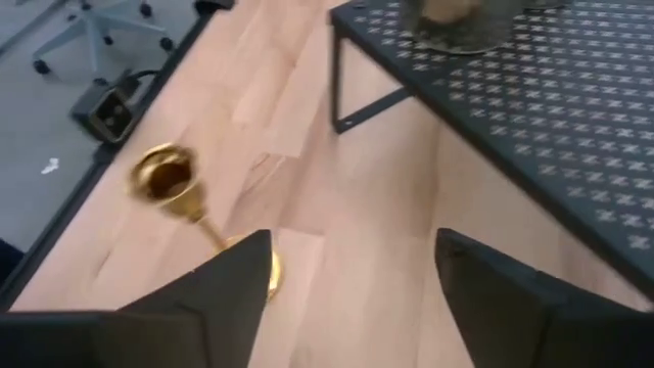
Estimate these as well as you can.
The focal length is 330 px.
Tell me the gap between the fingertips and the gold holder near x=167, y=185. Use cm.
I'd put it at 10.3 centimeters.

